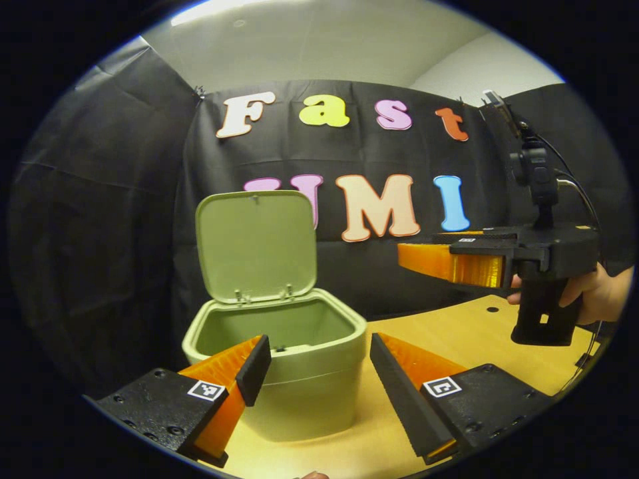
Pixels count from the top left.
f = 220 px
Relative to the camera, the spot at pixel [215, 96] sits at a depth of 75.9 centimeters.
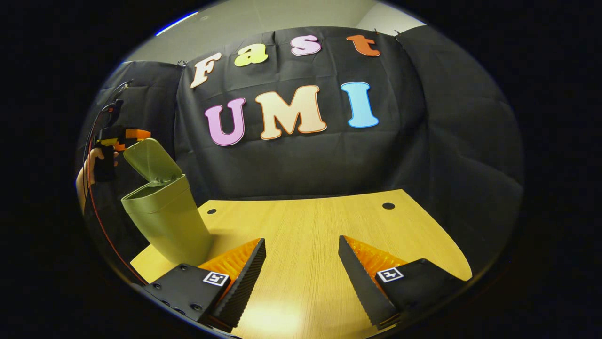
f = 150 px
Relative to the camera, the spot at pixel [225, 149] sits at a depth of 84.7 centimeters.
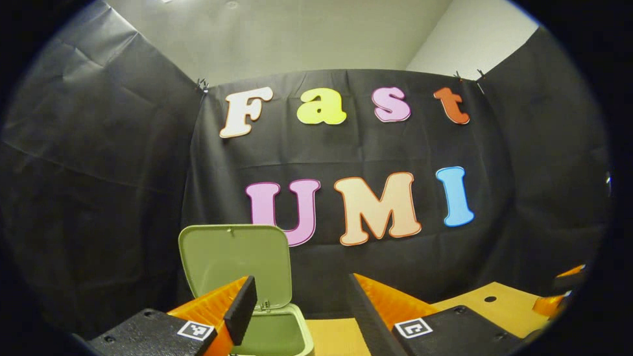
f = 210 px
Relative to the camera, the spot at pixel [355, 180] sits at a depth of 78.8 centimeters.
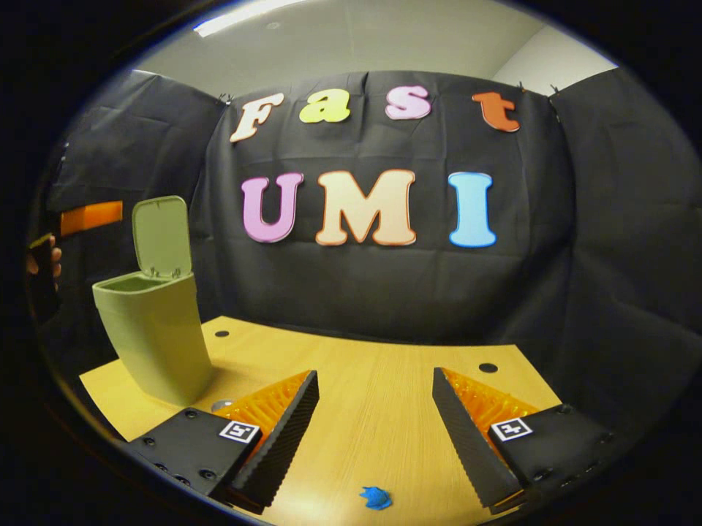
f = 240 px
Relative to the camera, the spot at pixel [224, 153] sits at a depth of 100.0 centimeters.
